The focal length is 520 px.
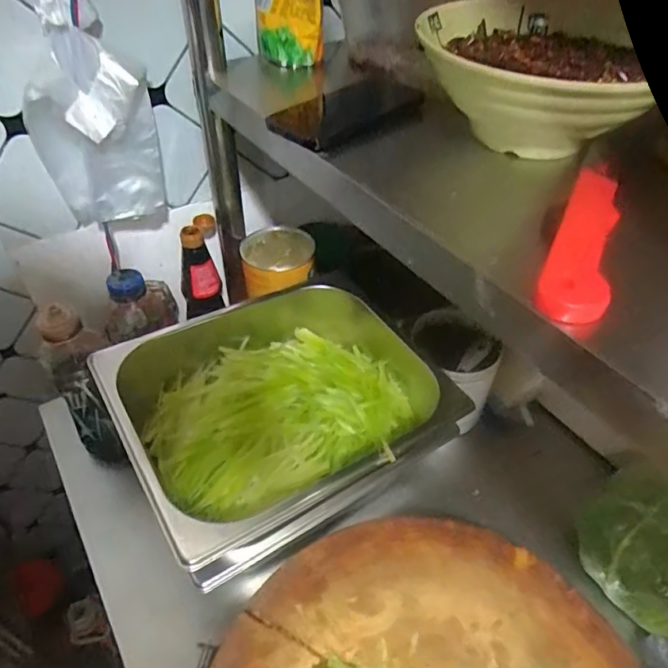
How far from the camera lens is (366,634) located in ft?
1.520

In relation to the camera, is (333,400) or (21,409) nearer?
(333,400)

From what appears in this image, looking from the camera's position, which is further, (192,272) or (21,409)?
(21,409)

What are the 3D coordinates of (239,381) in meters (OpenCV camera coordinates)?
(-0.101, 0.051, 0.559)

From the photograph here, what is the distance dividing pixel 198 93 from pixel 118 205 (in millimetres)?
164

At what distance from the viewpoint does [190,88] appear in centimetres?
61.4

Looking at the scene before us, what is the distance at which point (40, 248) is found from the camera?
24.58 inches

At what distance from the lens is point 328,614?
473 mm

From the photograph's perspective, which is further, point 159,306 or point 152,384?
point 159,306

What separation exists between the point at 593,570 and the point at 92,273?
2.253 feet

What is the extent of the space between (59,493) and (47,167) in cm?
71.3

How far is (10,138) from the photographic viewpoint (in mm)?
548

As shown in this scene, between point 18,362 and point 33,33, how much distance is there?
1.757 feet

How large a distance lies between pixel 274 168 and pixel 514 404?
453mm

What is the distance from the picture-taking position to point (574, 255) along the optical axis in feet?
0.985

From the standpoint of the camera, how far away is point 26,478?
3.199 ft

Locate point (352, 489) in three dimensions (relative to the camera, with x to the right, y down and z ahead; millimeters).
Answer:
(19, 161, 542)

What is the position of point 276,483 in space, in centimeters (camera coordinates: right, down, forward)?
(-5.8, 15.1, 52.7)

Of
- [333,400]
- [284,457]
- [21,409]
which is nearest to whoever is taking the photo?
[284,457]

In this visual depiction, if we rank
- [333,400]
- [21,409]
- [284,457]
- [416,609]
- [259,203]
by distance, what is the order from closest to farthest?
[416,609]
[284,457]
[333,400]
[259,203]
[21,409]

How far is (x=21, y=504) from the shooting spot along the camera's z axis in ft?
3.238

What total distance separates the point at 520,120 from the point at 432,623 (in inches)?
16.88

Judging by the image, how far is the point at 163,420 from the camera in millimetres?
580
